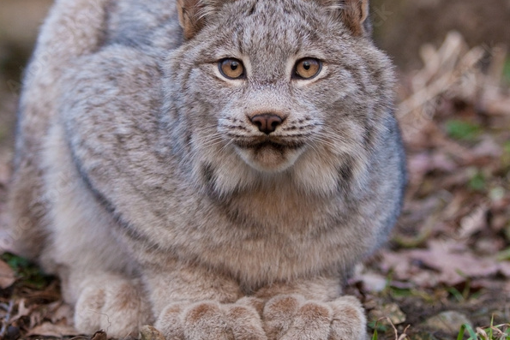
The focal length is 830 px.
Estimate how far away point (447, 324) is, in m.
3.816
